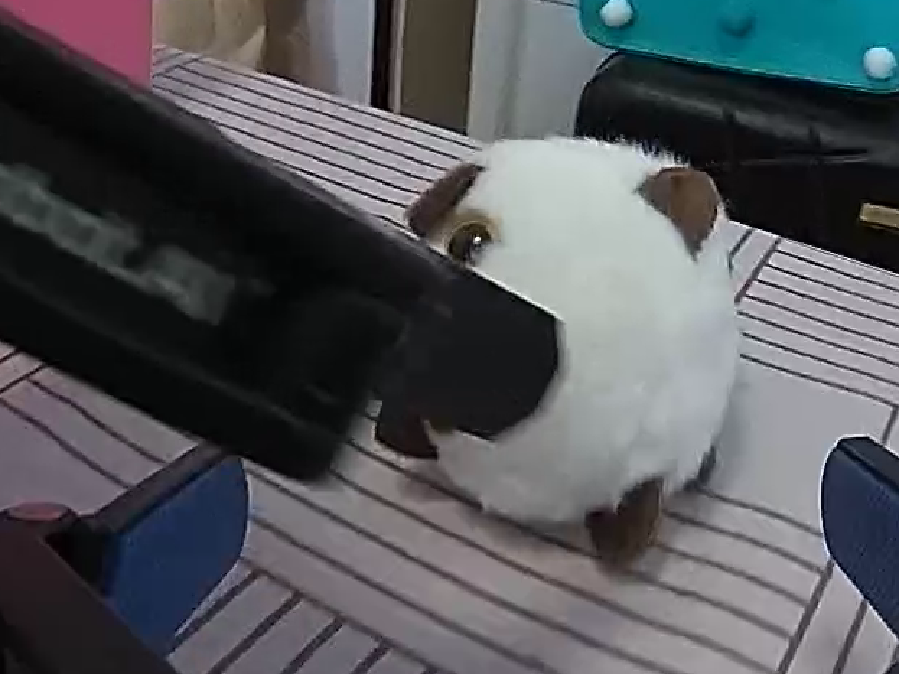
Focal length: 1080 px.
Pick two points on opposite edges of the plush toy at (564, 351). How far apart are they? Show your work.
Real size ≈ 7.7 cm
Opposite edges: (545, 530), (588, 139)
Apparent size = √((588 - 545)² + (530 - 139)²) = 393 px
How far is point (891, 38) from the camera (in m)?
0.827
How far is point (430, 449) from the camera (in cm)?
22.4
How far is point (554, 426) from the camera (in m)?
0.191
